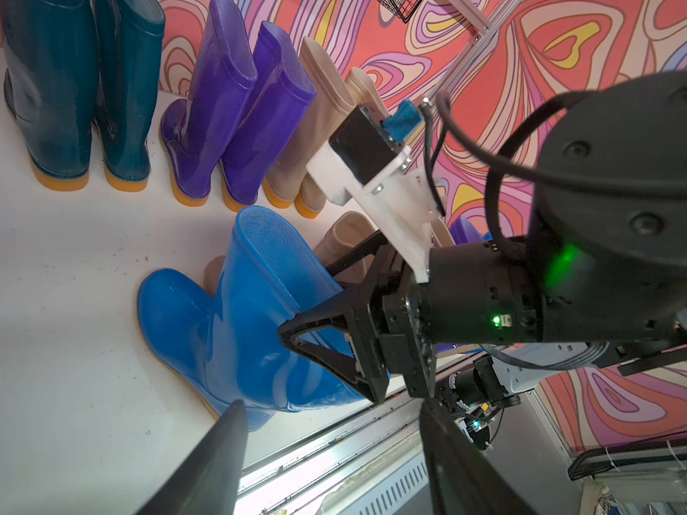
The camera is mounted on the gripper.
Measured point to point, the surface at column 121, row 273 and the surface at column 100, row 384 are 14 centimeters apart.
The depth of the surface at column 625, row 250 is 8 centimeters.
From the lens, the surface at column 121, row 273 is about 39 centimeters away.
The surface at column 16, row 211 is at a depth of 36 centimeters.
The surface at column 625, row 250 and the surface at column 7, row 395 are 48 centimeters apart.
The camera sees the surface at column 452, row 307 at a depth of 16 centimeters.
